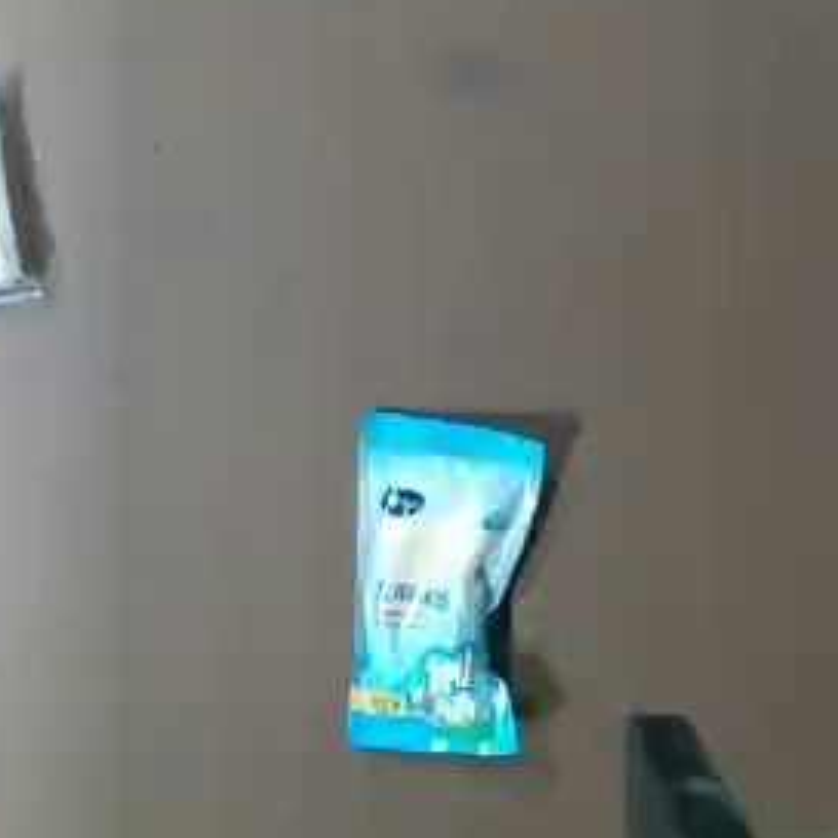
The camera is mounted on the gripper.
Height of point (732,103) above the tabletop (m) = 0.000
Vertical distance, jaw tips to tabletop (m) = 0.451
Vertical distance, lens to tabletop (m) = 0.601
